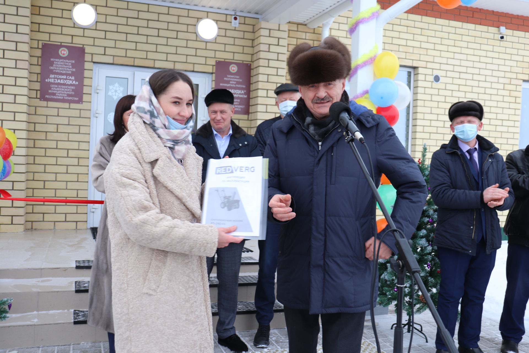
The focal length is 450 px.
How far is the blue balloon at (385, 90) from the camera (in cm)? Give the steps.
Edges: (368, 92), (398, 92)
Actual span parallel to the image plane ≈ 29.5 cm
Span in pixels = 398 − 368 = 30 px
Distance from the camera = focal length × actual span ÷ span in pixels = 450 × 29.5 ÷ 30 = 442.5 cm
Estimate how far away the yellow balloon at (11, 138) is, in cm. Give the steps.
Edges: (3, 128), (15, 148)
Actual span parallel to the image plane ≈ 22.4 cm
Span in pixels = √((15 − 3)² + (148 − 128)²) = 23 px
Distance from the camera = focal length × actual span ÷ span in pixels = 450 × 22.4 ÷ 23 = 438.3 cm
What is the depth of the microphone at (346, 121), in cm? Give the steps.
Edges: (329, 110), (364, 140)
Actual span parallel to the image plane ≈ 18.5 cm
Span in pixels = √((364 − 329)² + (140 − 110)²) = 46 px
Distance from the camera = focal length × actual span ÷ span in pixels = 450 × 18.5 ÷ 46 = 181.0 cm
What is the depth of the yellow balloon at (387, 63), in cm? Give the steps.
Edges: (386, 51), (386, 77)
Actual span parallel to the image plane ≈ 27.0 cm
Span in pixels = 77 − 51 = 26 px
Distance from the camera = focal length × actual span ÷ span in pixels = 450 × 27.0 ÷ 26 = 467.3 cm
